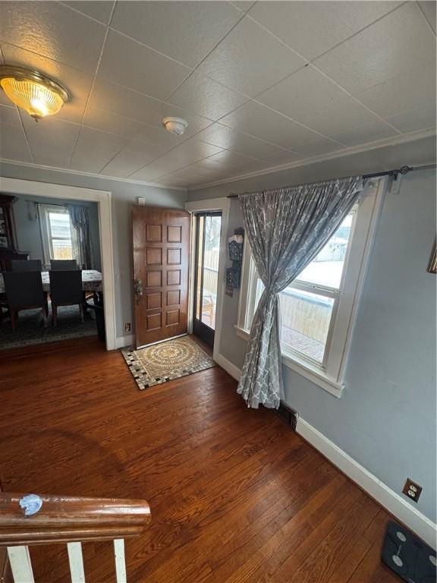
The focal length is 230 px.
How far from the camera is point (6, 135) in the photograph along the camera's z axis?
1695 millimetres

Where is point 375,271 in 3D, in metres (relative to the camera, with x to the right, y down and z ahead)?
(1.01, -0.13, 1.49)

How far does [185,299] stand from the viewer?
12.1ft

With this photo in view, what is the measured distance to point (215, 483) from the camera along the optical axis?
63.6 inches

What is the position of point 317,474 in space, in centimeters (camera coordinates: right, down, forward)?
(73, 136, 171)

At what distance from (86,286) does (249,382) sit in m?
3.48

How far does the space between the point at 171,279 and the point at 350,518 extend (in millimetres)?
2964

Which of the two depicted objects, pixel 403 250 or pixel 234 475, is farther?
pixel 234 475

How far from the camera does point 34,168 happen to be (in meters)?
2.49

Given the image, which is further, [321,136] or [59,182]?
[59,182]

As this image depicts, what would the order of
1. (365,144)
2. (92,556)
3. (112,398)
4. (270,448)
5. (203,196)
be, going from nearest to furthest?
(92,556) < (365,144) < (270,448) < (112,398) < (203,196)

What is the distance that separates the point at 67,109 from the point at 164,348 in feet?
9.14

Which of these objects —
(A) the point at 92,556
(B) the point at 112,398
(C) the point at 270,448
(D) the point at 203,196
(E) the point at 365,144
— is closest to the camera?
(A) the point at 92,556

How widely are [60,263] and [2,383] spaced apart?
10.0 ft

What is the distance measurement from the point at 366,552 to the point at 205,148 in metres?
2.75

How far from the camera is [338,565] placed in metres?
1.25

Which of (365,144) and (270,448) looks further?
(270,448)

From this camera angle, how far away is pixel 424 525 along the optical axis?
136 centimetres

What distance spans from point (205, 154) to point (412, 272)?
5.49 ft

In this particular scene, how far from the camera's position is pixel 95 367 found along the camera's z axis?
286cm

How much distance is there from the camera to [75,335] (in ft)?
12.0

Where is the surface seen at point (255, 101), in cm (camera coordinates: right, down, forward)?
(18, -91, 111)

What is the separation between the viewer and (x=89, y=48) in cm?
85
